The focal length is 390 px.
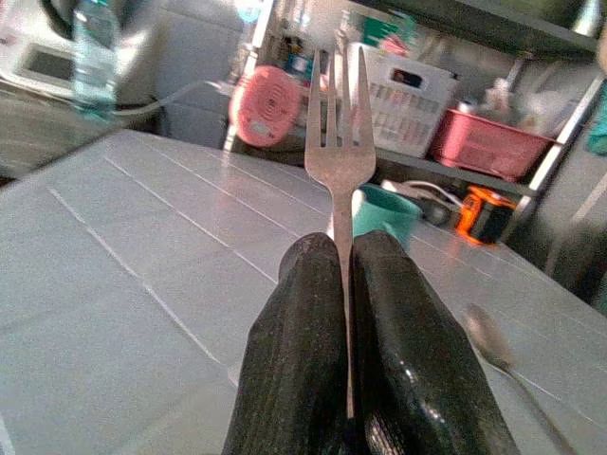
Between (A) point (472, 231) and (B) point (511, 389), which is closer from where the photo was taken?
(B) point (511, 389)

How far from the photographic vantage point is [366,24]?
985 mm

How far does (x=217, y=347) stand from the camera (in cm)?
26.1

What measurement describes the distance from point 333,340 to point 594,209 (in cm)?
100.4

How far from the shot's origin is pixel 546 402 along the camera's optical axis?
0.312m

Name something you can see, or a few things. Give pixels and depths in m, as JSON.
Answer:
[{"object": "fork", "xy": [340, 161], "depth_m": 0.126}]

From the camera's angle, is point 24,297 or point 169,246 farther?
point 169,246

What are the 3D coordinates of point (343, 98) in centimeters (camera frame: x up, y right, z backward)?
(4.6, 1.5, -14.3)

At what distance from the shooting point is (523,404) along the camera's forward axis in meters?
0.301

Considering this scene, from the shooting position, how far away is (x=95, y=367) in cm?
21.8

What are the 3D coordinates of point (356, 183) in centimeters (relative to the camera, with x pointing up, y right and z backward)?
(1.2, 1.6, -12.1)

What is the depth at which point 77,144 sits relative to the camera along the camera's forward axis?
0.584 meters

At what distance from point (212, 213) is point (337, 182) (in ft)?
1.242

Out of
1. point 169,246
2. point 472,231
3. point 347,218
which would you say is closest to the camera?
point 347,218

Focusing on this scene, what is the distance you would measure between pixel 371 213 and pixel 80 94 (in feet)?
2.167

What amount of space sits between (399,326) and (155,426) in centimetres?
18.3

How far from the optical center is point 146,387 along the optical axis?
0.705 ft

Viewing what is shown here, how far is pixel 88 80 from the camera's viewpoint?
0.717 metres
